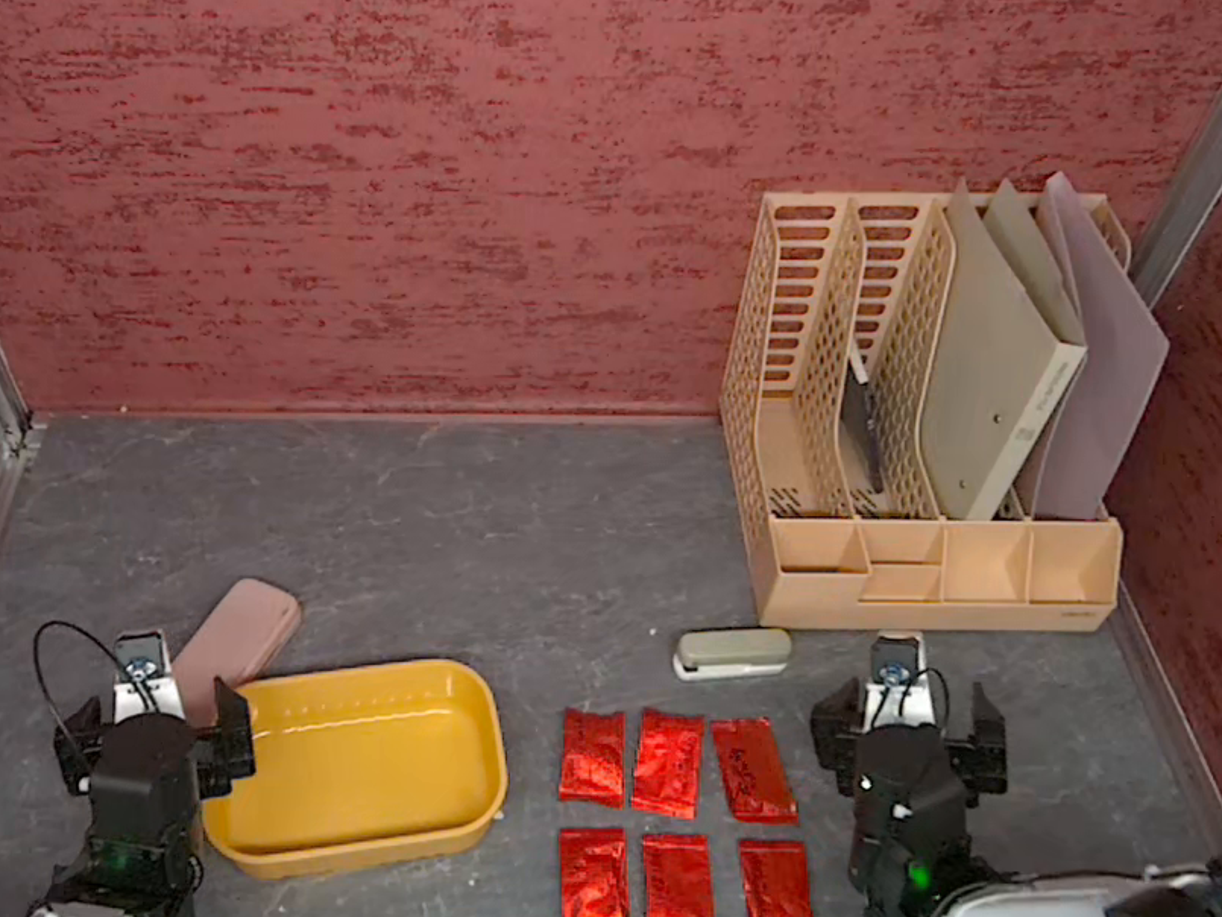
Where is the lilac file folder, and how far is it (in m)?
(1087, 457), 1.028 m
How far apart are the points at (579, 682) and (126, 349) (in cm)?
61.4
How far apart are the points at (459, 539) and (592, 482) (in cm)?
16.4
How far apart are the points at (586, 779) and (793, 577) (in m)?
0.27
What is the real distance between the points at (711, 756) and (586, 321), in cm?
47.7
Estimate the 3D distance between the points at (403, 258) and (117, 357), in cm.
34.7
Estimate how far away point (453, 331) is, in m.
1.18
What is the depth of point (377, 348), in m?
1.20
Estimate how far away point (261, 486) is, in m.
1.18
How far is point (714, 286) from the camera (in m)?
1.13
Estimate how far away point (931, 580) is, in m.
1.05
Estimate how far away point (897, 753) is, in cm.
71.9
